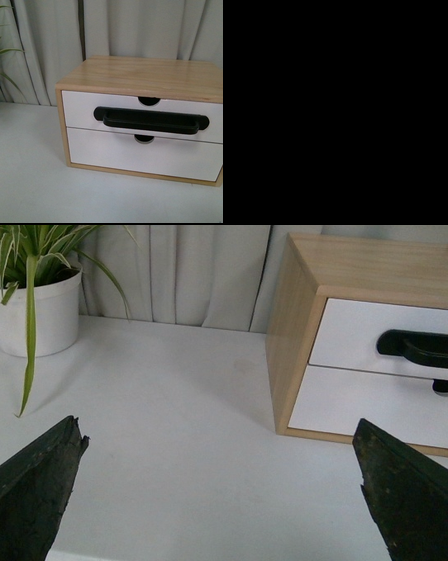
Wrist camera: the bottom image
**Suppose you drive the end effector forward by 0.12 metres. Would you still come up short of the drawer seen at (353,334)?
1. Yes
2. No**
1

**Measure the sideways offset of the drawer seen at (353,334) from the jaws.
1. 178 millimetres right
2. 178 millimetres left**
1

